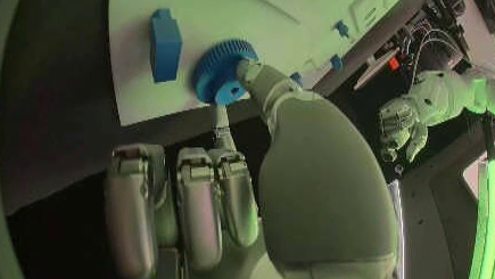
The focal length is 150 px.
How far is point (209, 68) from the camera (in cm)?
10.6
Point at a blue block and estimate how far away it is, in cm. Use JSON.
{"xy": [165, 46], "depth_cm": 5.4}
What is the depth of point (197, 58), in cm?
10.5
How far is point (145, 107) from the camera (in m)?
0.107
